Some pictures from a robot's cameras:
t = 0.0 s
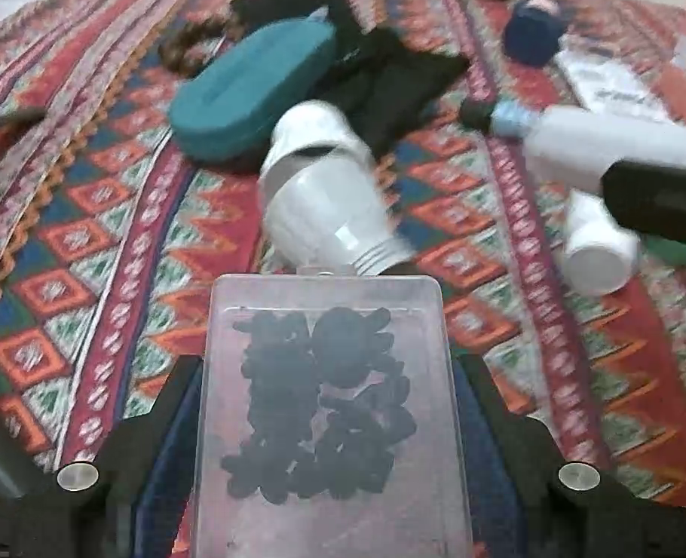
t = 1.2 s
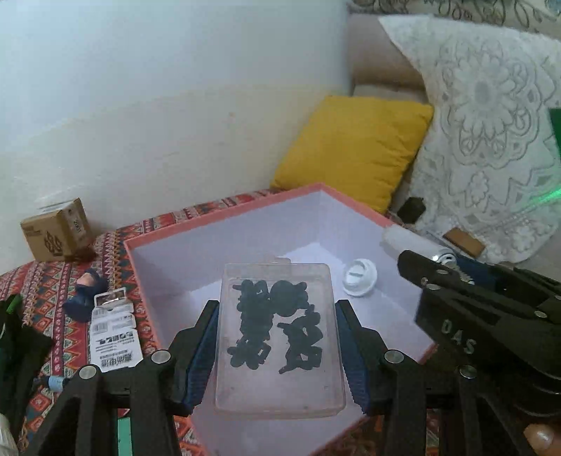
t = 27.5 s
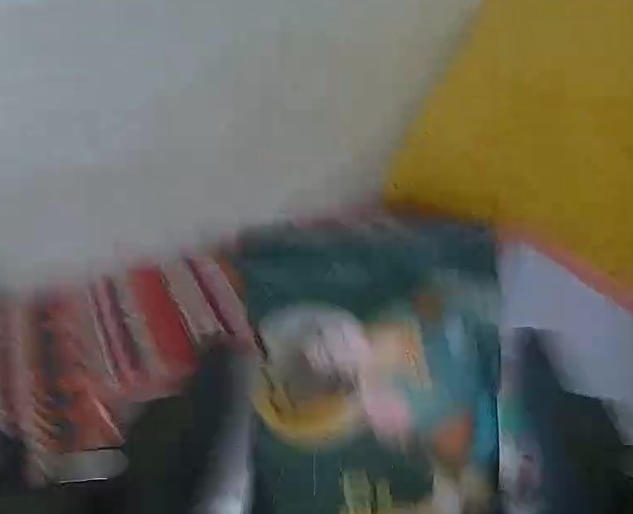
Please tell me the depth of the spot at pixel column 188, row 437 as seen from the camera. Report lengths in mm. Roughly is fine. 86
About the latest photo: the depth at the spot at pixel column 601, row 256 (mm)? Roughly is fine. 536
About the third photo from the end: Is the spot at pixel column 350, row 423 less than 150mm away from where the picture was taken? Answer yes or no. Yes
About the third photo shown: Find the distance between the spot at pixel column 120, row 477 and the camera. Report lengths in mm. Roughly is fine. 75
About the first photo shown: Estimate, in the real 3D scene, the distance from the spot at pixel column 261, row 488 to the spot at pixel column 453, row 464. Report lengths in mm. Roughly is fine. 40
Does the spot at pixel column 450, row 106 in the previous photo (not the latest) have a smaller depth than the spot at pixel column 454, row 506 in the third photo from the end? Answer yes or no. No
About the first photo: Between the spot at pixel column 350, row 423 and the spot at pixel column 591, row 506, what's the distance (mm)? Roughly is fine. 52
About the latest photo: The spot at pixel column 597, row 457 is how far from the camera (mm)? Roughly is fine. 70
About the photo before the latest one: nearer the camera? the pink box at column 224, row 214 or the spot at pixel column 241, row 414 spot at pixel column 241, row 414
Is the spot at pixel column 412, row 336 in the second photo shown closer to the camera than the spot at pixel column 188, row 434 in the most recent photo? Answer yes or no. No
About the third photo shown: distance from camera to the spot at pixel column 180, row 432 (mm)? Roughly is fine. 87
